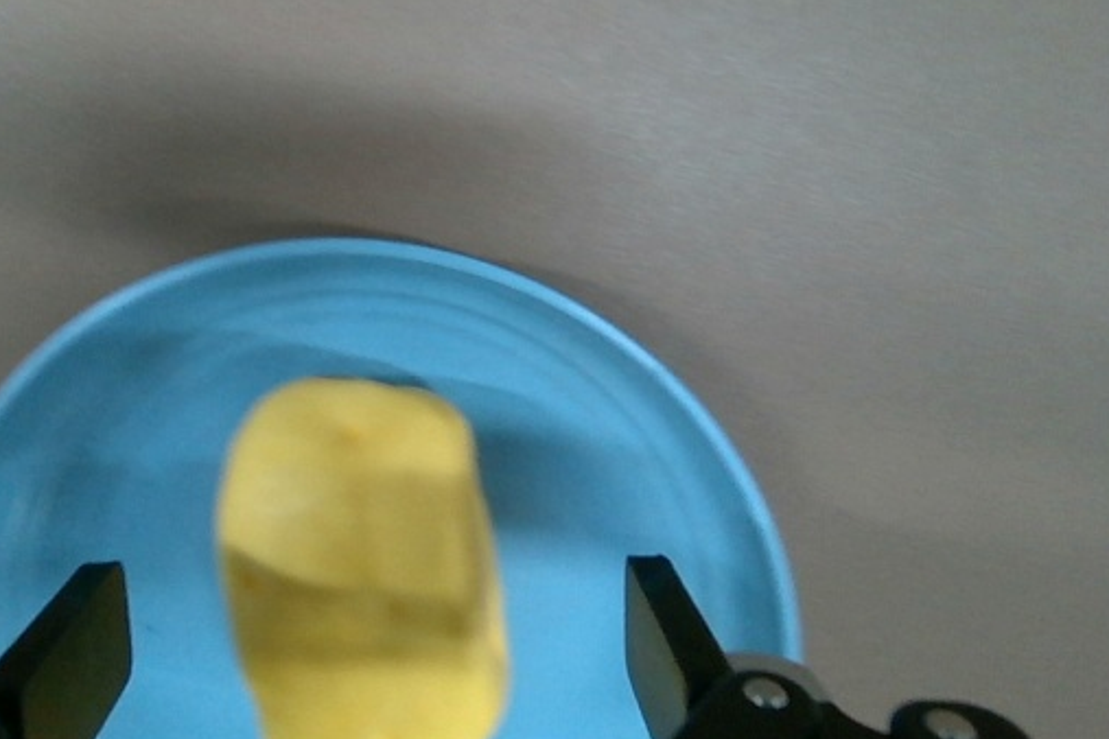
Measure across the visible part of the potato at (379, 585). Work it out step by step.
Physical size ~ 5.4 cm
Edge pixels: (229, 611), (496, 566)
Size in pixels = sqrt((496 - 229)**2 + (611 - 566)**2) = 271 px
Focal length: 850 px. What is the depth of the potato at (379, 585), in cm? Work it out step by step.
Distance from the camera = focal length * physical size / size in pixels = 850 * 5.4 / 271 = 16.9 cm
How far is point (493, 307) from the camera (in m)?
0.184
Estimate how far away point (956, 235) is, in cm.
19.1
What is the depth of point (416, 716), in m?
0.158
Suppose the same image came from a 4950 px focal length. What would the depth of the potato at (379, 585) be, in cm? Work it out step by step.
Distance from the camera = focal length * physical size / size in pixels = 4950 * 5.4 / 271 = 98.6 cm
